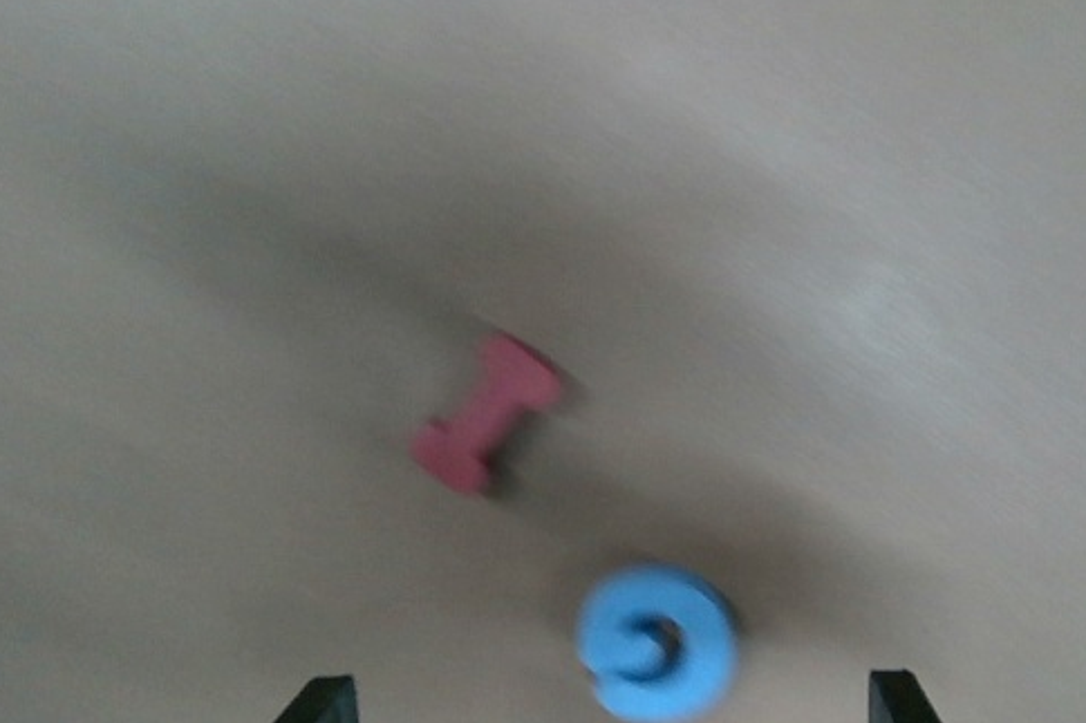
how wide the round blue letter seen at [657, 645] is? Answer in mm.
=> 33
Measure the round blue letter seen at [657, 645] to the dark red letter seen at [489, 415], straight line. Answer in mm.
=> 61
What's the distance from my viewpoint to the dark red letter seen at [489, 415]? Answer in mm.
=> 177
